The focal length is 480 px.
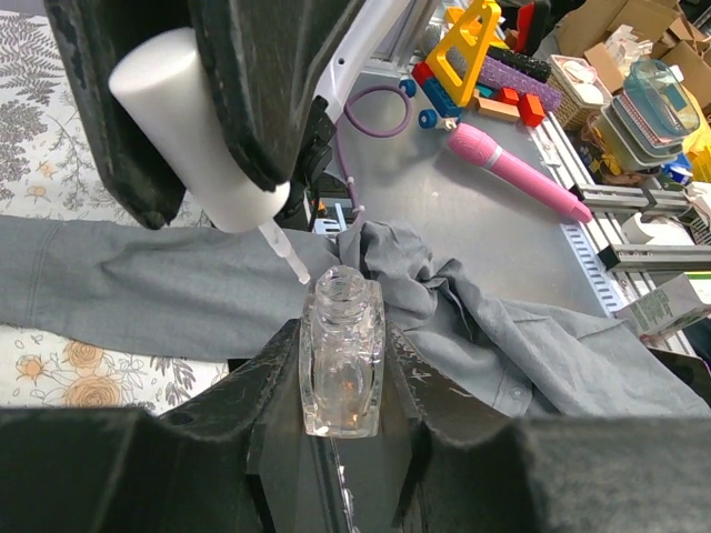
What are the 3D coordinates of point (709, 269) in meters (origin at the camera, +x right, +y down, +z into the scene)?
(0.550, 0.005, 0.743)

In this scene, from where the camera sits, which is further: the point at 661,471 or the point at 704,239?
the point at 704,239

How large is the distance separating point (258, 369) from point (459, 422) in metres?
0.04

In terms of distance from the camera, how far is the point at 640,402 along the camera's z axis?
50.4 centimetres

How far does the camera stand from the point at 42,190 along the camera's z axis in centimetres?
45.2

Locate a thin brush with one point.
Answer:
(284, 251)

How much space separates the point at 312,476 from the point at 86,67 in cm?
38.6

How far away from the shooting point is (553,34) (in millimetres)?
2914

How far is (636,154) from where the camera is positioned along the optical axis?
7.143 feet

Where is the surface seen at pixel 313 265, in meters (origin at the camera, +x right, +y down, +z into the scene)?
(-0.039, 0.000, 0.444)

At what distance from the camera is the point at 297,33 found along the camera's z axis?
0.08m

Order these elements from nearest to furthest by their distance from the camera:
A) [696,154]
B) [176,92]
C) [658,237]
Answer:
[176,92], [658,237], [696,154]

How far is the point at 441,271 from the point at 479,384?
0.11 meters

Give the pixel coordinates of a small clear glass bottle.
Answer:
(340, 355)

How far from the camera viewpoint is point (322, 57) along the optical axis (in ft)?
0.29

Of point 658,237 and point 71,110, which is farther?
point 658,237

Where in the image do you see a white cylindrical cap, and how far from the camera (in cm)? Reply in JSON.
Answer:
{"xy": [191, 127], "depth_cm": 6.8}

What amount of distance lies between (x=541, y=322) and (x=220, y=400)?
471 millimetres

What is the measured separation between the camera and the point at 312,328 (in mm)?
123

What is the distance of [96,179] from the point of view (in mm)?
478
